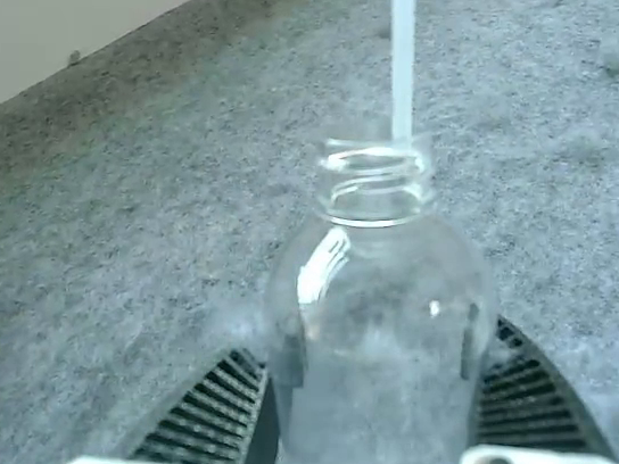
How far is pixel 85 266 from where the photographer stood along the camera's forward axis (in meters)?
0.279

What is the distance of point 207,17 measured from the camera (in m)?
0.461

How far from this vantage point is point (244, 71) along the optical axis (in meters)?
0.389

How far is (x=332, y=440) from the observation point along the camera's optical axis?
0.112 meters

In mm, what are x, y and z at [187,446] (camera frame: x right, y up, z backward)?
(-21, -37, -90)

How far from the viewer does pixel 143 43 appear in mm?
447

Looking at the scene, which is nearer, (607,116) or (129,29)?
(607,116)

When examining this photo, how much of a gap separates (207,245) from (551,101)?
21.5 centimetres

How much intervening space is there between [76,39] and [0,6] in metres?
0.060

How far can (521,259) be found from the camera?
23.0cm

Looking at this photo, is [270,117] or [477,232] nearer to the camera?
[477,232]

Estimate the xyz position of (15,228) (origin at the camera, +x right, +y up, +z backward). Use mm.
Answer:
(-174, 2, -313)

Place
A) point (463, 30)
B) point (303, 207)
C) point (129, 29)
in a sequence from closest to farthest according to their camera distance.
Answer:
point (303, 207) < point (463, 30) < point (129, 29)

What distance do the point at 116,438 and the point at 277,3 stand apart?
0.381 meters

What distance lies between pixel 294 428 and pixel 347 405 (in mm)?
14

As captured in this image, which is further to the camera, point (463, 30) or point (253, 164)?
point (463, 30)

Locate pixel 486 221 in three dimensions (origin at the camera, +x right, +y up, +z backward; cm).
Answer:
(8.7, 0.5, -24.9)

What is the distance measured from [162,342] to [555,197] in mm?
201

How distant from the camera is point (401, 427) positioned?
0.107 meters

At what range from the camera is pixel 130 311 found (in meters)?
0.252

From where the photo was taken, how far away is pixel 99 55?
44.8cm

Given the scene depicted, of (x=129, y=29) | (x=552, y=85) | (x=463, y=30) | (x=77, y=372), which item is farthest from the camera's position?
(x=129, y=29)

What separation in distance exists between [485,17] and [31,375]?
36.9cm
